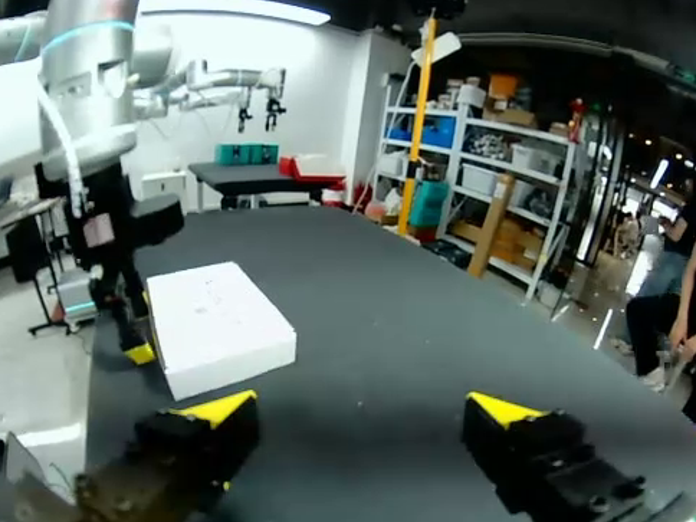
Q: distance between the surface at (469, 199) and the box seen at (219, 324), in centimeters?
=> 314.6 centimeters
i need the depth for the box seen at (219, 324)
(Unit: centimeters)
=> 30.3 centimeters
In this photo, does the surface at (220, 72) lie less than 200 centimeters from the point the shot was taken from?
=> yes
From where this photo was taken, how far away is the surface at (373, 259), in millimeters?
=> 632 millimeters
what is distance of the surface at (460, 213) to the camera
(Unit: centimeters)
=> 309.3 centimeters
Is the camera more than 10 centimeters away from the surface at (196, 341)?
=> yes
